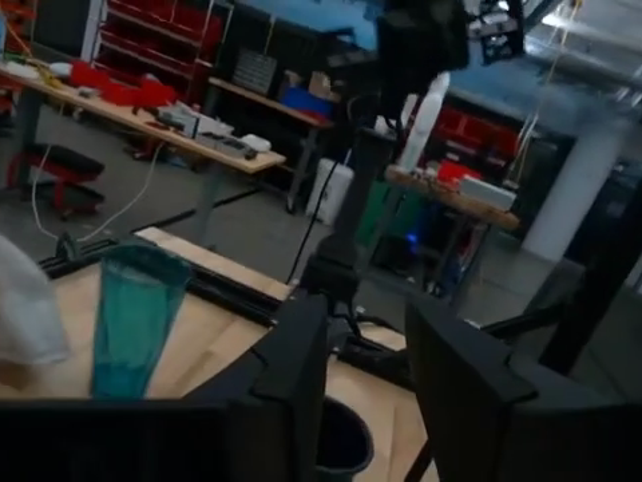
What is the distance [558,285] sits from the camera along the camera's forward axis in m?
1.51

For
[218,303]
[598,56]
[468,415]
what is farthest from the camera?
[598,56]

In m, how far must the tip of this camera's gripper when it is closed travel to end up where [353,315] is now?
0.67

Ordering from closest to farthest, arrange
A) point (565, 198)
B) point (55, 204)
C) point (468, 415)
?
point (468, 415)
point (55, 204)
point (565, 198)

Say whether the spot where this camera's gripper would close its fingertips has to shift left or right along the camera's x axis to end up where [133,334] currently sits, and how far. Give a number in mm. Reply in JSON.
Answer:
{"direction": "left", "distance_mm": 206}

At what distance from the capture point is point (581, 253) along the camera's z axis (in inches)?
199.57

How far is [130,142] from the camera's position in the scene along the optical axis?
473.8cm

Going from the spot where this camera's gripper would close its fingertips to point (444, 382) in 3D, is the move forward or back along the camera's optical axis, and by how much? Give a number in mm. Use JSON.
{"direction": "back", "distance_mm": 30}

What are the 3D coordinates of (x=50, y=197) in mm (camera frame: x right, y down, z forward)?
(-1766, -283, 2854)

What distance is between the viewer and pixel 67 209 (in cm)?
282.7

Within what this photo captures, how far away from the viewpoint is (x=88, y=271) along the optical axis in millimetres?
706

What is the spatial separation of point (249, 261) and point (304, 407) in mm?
3124

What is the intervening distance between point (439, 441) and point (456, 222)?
3719 mm

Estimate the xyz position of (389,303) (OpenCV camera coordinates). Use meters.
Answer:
(0.518, 0.468, 3.241)

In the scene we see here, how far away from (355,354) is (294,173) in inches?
163.97

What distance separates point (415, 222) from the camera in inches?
149.14

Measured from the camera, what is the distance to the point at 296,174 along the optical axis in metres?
4.75

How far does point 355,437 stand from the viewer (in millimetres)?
436

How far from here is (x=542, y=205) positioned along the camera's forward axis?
16.622ft

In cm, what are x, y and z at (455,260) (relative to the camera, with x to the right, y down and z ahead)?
(113.3, 16.4, 361.6)

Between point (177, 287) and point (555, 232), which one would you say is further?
point (555, 232)

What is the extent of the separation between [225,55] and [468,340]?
516.4 cm

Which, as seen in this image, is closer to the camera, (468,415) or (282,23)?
(468,415)

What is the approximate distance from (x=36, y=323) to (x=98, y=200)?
9.681 ft

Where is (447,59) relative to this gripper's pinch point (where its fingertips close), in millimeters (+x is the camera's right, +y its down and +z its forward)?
(104, -187, 287)

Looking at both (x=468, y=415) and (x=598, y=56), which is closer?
(x=468, y=415)

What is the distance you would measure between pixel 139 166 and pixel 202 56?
1.41 meters
